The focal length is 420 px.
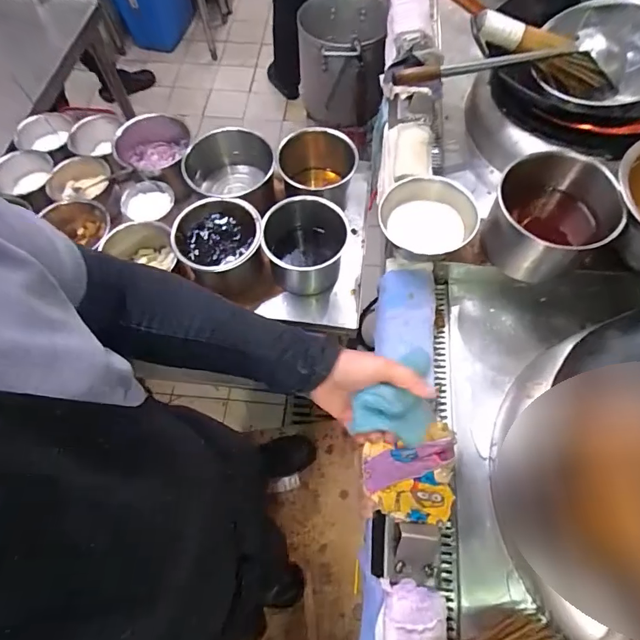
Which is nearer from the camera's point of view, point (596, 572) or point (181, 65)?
point (596, 572)

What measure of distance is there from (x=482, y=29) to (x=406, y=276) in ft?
1.774

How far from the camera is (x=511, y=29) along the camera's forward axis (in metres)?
0.849

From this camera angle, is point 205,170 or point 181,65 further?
point 181,65

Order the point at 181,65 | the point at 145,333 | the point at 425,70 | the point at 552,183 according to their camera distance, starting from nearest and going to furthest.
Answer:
1. the point at 145,333
2. the point at 552,183
3. the point at 425,70
4. the point at 181,65

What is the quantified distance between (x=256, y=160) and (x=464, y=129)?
1.722ft

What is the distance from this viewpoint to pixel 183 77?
2.370 meters

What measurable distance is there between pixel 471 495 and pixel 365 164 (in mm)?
695

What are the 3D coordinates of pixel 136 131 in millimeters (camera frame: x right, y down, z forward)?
(-388, -399, 897)

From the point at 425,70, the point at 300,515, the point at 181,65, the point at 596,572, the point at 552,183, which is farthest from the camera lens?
the point at 181,65

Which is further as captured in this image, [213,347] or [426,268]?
[426,268]

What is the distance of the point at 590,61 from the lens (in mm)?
853

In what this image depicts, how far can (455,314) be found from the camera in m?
0.805

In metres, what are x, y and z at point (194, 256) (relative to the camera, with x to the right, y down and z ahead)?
(-0.227, -0.114, 0.764)

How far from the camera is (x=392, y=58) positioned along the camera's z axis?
106.0cm

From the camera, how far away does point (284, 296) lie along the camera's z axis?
818mm

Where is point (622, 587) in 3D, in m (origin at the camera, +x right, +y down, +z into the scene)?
(0.373, 0.330, 0.523)

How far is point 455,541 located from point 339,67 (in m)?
1.400

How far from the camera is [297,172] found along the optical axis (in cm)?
95.7

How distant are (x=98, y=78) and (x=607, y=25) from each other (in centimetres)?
214.2

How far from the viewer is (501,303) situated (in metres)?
0.812

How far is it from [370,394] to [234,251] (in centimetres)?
44.1

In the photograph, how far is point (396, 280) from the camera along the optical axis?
77.3cm
